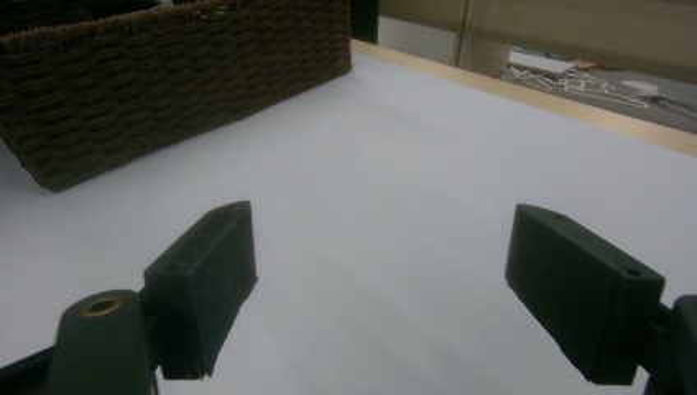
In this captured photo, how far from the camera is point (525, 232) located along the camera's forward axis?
0.313ft

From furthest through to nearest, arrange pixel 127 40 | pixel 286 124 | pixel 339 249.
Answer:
pixel 286 124 → pixel 127 40 → pixel 339 249

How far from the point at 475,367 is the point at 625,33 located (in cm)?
157.1

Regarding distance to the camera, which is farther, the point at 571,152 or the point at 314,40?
the point at 314,40

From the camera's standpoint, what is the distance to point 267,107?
0.421m

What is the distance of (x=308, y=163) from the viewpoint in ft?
1.089

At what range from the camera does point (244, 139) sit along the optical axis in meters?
0.369

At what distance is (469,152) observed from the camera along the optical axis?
1.113ft

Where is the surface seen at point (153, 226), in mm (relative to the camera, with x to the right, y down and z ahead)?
(-150, 21, 276)

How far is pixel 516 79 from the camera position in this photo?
1.991 meters

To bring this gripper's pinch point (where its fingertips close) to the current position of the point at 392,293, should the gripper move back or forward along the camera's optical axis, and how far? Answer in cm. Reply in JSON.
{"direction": "forward", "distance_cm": 11.0}

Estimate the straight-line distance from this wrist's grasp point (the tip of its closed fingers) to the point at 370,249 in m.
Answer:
0.141

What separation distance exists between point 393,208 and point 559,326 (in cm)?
20.2

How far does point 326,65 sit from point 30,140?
0.313 metres

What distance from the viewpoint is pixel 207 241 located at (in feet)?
0.256

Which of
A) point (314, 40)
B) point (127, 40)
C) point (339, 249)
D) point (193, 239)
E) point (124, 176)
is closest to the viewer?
point (193, 239)

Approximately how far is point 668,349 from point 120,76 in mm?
375

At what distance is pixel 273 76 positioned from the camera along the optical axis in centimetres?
41.0

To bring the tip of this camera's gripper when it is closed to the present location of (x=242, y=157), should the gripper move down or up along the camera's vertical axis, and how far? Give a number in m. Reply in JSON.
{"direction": "up", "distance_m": 0.048}

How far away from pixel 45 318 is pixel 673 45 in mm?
1705

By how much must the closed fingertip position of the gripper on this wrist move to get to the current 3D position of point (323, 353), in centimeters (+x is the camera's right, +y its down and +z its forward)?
(-2.2, 7.6, 8.3)

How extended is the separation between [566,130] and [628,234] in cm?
14.7

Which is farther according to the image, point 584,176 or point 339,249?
point 584,176

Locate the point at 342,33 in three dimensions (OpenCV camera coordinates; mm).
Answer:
(-6, -212, 458)

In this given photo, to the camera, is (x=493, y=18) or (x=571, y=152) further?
(x=493, y=18)

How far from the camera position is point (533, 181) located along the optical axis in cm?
30.1

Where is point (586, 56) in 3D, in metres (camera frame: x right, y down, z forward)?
(0.932, -0.554, 1.380)
